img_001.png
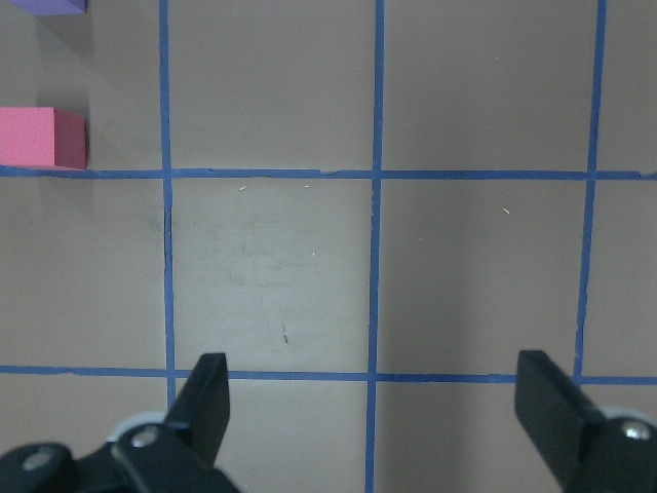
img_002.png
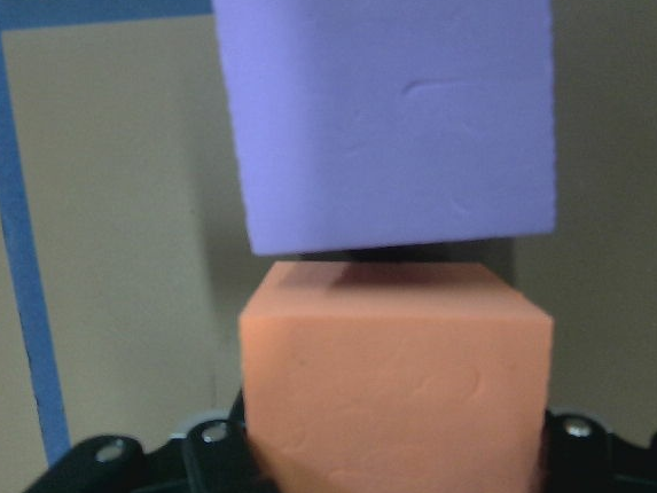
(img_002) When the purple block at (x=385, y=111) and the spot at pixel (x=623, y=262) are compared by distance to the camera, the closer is the purple block at (x=385, y=111).
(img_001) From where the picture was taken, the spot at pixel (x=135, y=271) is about 55.7 cm away.
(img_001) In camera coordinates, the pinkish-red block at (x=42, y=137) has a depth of 48.5 cm.
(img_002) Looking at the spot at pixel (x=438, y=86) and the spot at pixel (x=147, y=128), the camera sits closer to the spot at pixel (x=438, y=86).
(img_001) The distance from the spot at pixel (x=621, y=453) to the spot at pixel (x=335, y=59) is 50.2 cm.
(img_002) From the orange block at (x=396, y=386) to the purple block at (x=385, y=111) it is 5.3 cm.
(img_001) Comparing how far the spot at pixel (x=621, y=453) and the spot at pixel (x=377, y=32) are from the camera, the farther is the spot at pixel (x=377, y=32).
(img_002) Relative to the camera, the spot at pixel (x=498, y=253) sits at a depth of 16.6 cm.
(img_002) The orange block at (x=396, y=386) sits 10.5 cm from the camera.
